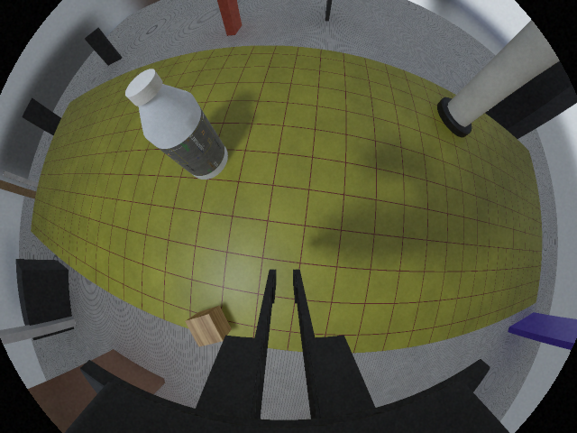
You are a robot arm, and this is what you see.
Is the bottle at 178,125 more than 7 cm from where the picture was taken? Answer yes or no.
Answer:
yes
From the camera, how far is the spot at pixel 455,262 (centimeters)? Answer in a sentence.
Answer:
The distance between the lens and the spot at pixel 455,262 is 23 cm.
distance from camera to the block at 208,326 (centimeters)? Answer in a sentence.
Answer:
In this image, the depth of the block at 208,326 is roughly 18 cm.
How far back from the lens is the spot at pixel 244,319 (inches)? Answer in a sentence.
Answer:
Relative to the camera, the spot at pixel 244,319 sits at a depth of 9 in.
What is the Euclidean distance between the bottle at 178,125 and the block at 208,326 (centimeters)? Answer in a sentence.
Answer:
Going straight from the bottle at 178,125 to the block at 208,326 covers 21 cm.
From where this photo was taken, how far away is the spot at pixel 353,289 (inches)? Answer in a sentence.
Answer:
Relative to the camera, the spot at pixel 353,289 sits at a depth of 9 in.
